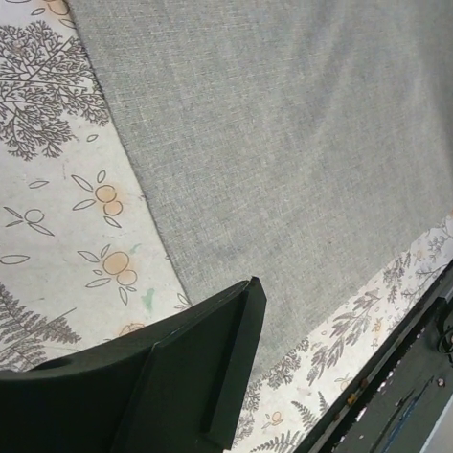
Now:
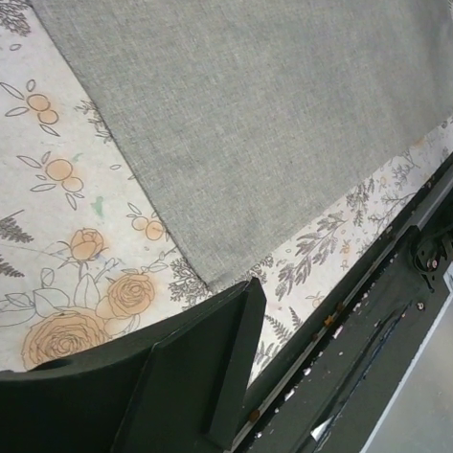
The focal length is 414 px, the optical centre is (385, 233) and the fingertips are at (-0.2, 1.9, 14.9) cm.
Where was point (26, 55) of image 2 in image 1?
[101, 145]
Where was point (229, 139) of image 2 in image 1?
[272, 223]
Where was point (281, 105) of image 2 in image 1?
[326, 184]
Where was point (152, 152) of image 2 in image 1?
[195, 244]
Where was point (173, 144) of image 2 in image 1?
[217, 233]
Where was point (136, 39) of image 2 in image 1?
[197, 124]
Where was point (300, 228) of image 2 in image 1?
[334, 310]
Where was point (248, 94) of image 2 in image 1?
[297, 175]
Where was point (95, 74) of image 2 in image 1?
[151, 163]
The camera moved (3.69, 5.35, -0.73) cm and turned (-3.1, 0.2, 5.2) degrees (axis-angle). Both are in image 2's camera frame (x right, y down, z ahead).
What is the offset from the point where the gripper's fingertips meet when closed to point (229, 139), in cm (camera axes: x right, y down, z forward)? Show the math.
In image 1: (272, 223)
Lens distortion: small
Corrected for the turn = (272, 223) rotated by (3.1, -0.2, -5.2) degrees = (269, 211)
Shift in y = 211 - 139 = 72 px
Pixels from centre = 211 - 233 = -22 px
Depth = (focal length × move down - pixels from centre × move ahead) / shift = (414 × 5.35 - (-22) × (-0.73)) / 72 = (2214.9 - 16.06) / 72 = 2198.84 / 72 = 30.5 cm
Right of the camera = (x - centre x) × depth / focal length = (229 - 385) × 30.5 / 414 = -11.5 cm
Down from the camera = (y - centre y) × depth / focal length = (139 - 233) × 30.5 / 414 = -6.9 cm
Offset = (right, down, depth) - fingertips = (-11.5, -6.9, 30.5) - (-0.2, 1.9, 14.9) = (-11.3, -8.8, 15.6) cm
Between the fingers? no
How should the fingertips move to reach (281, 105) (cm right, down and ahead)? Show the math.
In image 1: (326, 184)
Lens distortion: small
Corrected for the turn = (326, 184) rotated by (3.1, -0.2, -5.2) degrees = (319, 167)
Shift in y = 167 - 105 = 62 px
Pixels from centre = 167 - 233 = -66 px
Depth = (focal length × move down - pixels from centre × move ahead) / shift = (414 × 5.35 - (-66) × (-0.73)) / 62 = (2214.9 - 48.18) / 62 = 2166.72 / 62 = 34.9 cm
Right of the camera = (x - centre x) × depth / focal length = (281 - 385) × 34.9 / 414 = -8.8 cm
Down from the camera = (y - centre y) × depth / focal length = (105 - 233) × 34.9 / 414 = -10.8 cm
Offset = (right, down, depth) - fingertips = (-8.8, -10.8, 34.9) - (-0.2, 1.9, 14.9) = (-8.6, -12.7, 20.0) cm
Between the fingers? no
